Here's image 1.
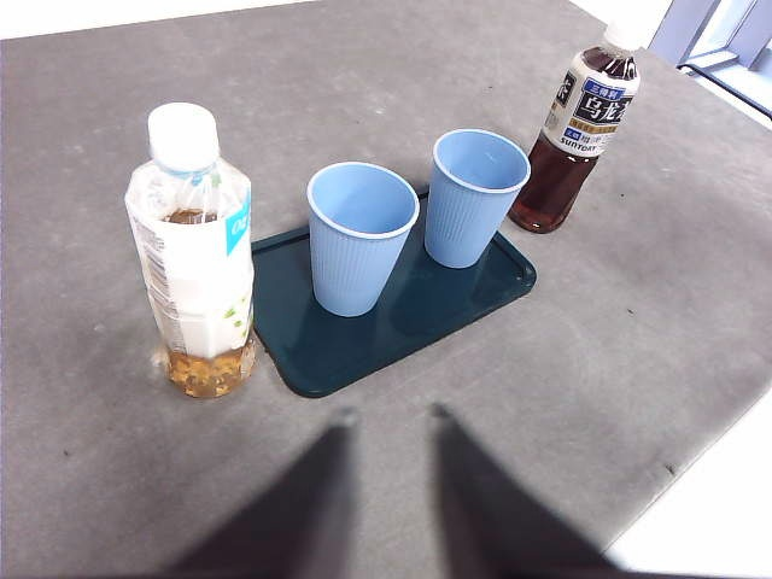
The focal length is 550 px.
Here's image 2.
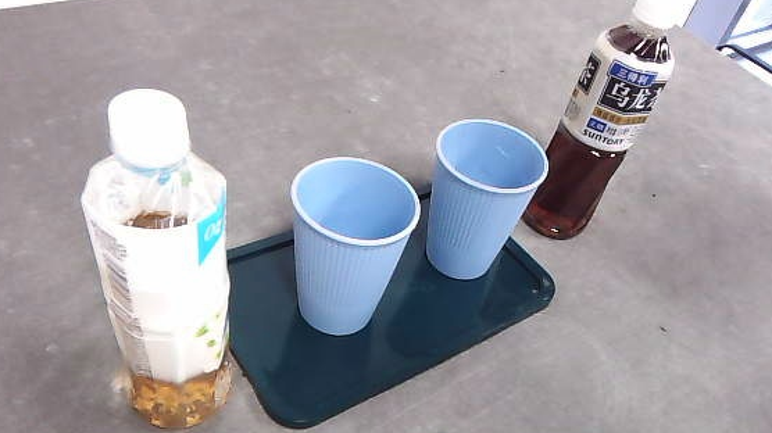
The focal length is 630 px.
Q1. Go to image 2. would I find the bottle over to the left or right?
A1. left

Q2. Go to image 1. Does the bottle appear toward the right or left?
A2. left

